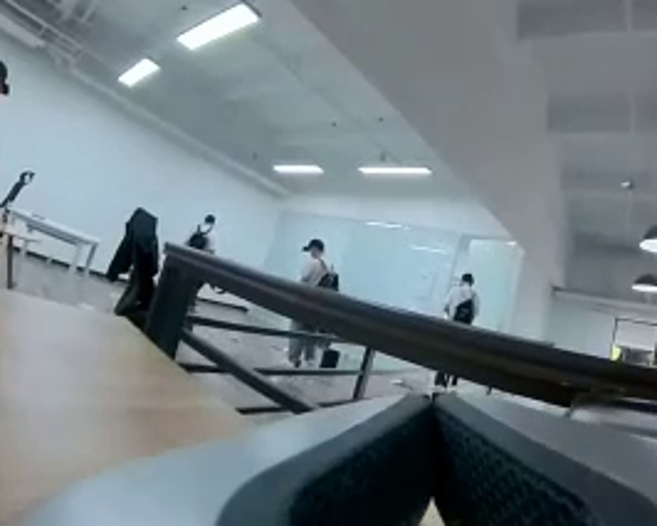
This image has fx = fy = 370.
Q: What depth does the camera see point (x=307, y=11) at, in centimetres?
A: 158.3cm
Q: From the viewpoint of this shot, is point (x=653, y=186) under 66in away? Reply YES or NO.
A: NO
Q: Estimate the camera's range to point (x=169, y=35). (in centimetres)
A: 466.4cm
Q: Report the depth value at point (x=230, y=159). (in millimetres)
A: 6653mm
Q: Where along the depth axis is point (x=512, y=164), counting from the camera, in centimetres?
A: 352.9cm
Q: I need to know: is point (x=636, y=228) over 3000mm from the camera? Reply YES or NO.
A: YES
